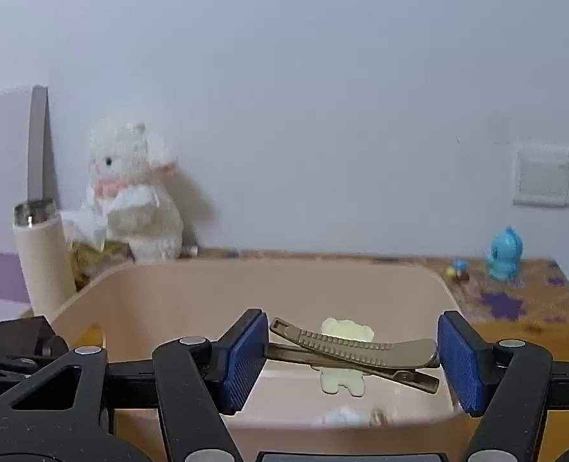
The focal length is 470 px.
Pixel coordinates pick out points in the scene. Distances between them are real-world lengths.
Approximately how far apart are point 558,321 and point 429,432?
359 mm

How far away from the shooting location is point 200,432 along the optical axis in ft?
0.224

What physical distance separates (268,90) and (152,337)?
15.45 inches

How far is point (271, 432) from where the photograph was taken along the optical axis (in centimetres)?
22.3

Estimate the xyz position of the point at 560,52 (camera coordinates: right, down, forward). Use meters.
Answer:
(0.379, -0.249, 0.556)

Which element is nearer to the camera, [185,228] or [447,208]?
[447,208]

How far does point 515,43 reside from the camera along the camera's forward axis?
569 millimetres

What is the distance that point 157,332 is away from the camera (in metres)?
0.444

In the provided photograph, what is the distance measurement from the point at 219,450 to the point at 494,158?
657 millimetres

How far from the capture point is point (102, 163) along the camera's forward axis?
65.3 cm

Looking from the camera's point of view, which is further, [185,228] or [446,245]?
[185,228]

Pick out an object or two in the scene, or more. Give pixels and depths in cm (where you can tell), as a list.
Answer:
- bin [254, 281]: 42.0 cm
- brown hair clip [357, 348]

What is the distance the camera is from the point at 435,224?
2.238 feet

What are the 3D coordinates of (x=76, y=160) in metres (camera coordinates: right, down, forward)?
(-0.371, -0.120, 0.787)

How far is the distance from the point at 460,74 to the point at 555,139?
0.557ft

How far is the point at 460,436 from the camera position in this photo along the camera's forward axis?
0.227 meters

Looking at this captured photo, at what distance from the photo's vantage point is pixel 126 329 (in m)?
0.423

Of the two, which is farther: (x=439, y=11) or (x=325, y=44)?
(x=325, y=44)
